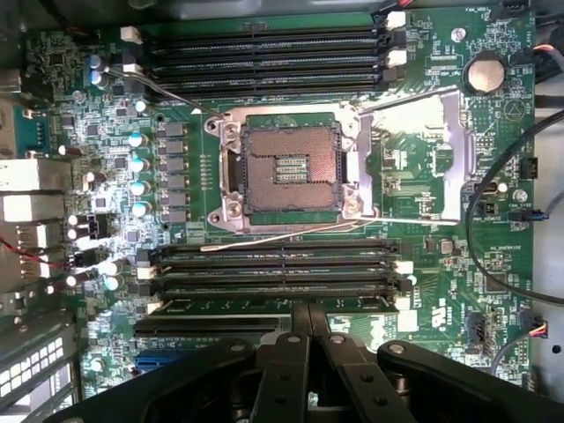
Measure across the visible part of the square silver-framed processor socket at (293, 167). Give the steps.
Real size ≈ 8.2 cm
Edges: (219, 170), (360, 165)
Size in pixels = √((360 - 219)² + (170 - 165)²) = 141 px
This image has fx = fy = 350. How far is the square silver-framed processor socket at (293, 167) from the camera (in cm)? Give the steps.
Depth = focal length × real size / size in pixels = 350 × 8.2 / 141 = 20.4 cm
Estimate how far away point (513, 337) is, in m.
0.21
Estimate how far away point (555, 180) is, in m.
0.20
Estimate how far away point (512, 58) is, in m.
0.20
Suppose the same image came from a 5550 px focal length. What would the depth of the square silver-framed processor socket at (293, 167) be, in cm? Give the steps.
Depth = focal length × real size / size in pixels = 5550 × 8.2 / 141 = 322.8 cm
